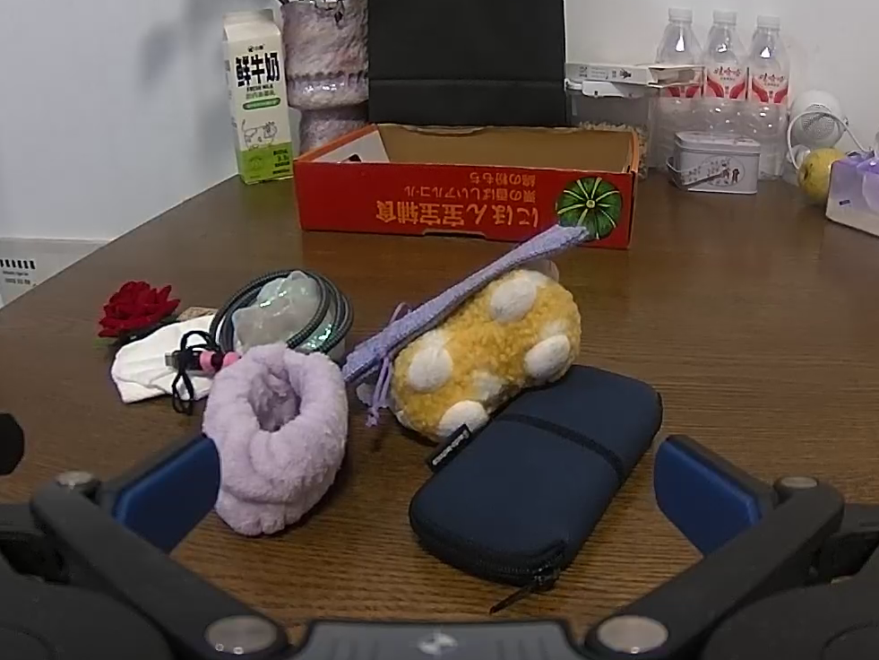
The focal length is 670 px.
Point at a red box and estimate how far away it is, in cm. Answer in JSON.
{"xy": [384, 179], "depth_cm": 62.2}
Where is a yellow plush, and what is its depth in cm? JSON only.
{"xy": [514, 337], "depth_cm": 31.3}
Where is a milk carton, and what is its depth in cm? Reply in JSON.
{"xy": [250, 33], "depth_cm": 81.7}
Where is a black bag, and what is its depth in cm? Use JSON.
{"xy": [514, 499], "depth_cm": 25.6}
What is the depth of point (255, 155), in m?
0.868
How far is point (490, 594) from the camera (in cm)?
23.9
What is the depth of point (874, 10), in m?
0.741
